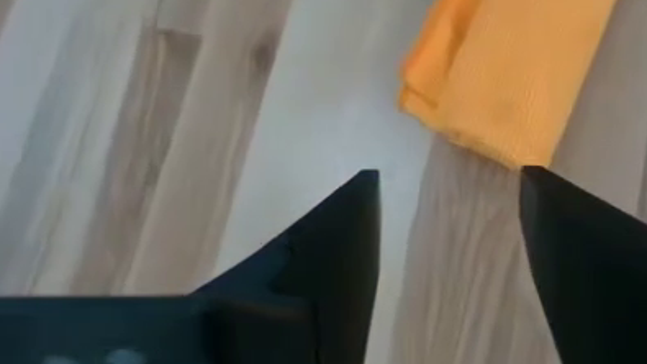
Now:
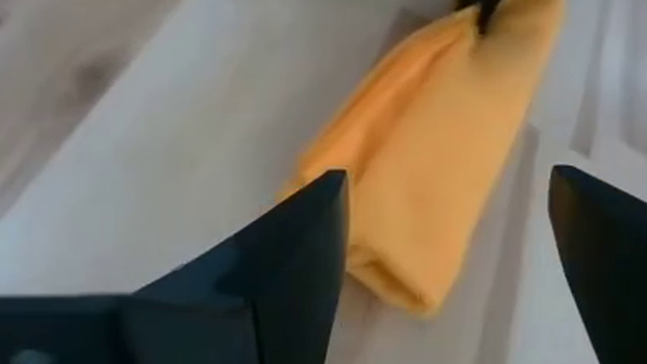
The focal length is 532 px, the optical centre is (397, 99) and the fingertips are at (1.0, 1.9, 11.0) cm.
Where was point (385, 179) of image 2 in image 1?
[471, 65]
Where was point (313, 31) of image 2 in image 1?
out of view
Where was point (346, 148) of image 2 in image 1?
[436, 45]
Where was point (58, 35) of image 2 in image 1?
[234, 31]
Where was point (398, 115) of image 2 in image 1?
out of view
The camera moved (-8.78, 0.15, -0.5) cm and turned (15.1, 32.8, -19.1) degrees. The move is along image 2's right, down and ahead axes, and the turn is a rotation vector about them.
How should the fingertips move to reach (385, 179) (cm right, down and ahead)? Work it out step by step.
In image 1: (471, 65)
Lens distortion: small
Without the rotation = (471, 65) rotated by (-15.1, -32.8, 19.1) degrees = (135, 185)
Shift in x = 135 - 385 = -250 px
Pixels from centre = 135 - 397 = -262 px
Depth = (focal length * move right - pixels from centre * move ahead) / shift = (532 * (-8.78) - (-262) * (-0.5)) / (-250) = (-4670.96 - 131) / (-250) = -4801.96 / (-250) = 19.2 cm
Right of the camera = (x - centre x) * depth / focal length = (385 - 397) * 19.2 / 532 = -0.4 cm
Down from the camera = (y - centre y) * depth / focal length = (179 - 99) * 19.2 / 532 = 2.9 cm
From the fingertips = (right, down, depth) - fingertips = (-0.4, 2.9, 19.2) - (1.0, 1.9, 11.0) = (-1.4, 1.0, 8.2) cm
Between the fingers? no
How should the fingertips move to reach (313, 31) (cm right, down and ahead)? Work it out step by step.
In image 1: out of view, so can't triangulate
Depth: about 25.4 cm
Right of the camera = (x - centre x) * depth / focal length = (313 - 397) * 25.4 / 532 = -4.0 cm
Down from the camera = (y - centre y) * depth / focal length = (31 - 99) * 25.4 / 532 = -3.2 cm
From the fingertips = (right, down, depth) - fingertips = (-4.0, -3.2, 25.4) - (1.0, 1.9, 11.0) = (-5.0, -5.1, 14.4) cm
Between the fingers? no
